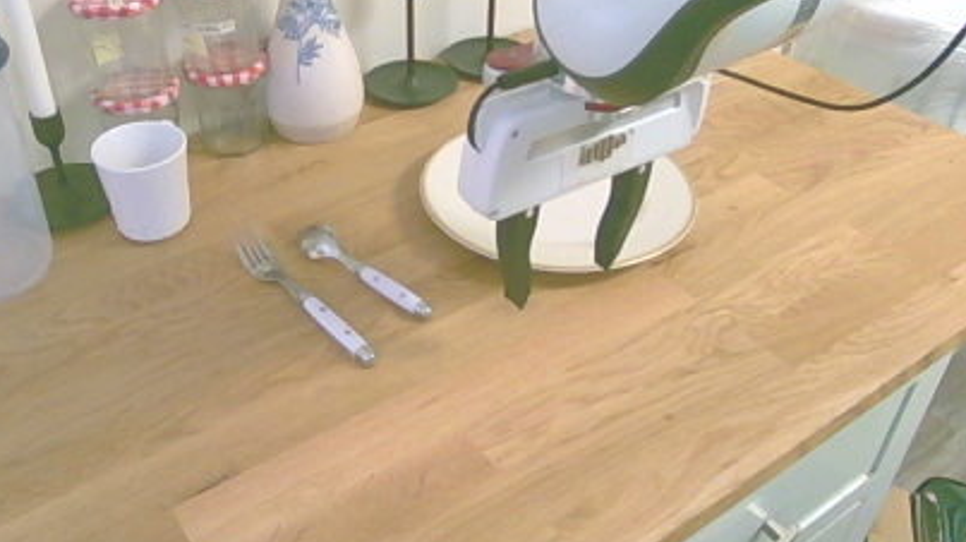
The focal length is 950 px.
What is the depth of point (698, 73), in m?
0.45
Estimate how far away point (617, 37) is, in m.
0.43
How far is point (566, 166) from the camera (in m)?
0.62
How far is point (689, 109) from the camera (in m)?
0.67
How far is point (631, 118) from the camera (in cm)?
64.0
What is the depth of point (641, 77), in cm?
44.0
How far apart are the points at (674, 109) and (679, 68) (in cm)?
23.8
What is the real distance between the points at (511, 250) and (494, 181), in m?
0.09
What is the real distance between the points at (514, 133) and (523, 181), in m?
0.04
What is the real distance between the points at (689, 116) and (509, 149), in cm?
16.5
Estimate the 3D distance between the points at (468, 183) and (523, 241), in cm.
7.2
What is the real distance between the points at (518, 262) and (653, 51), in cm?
26.1
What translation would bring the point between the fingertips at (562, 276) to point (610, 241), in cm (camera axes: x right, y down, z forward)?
3.7, -2.7, 0.3
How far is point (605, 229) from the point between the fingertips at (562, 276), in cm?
5.0
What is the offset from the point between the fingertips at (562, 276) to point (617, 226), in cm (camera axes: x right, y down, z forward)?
4.0, -3.8, -0.9
